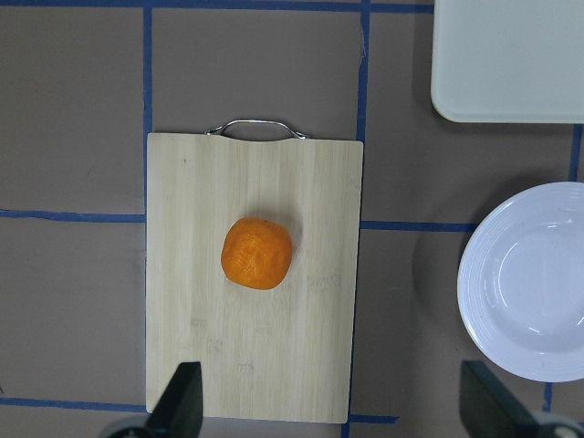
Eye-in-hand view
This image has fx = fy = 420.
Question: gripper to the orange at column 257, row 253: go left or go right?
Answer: Going by the photo, left.

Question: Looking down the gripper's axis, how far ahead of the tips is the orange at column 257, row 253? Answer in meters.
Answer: Around 0.255 m to go.

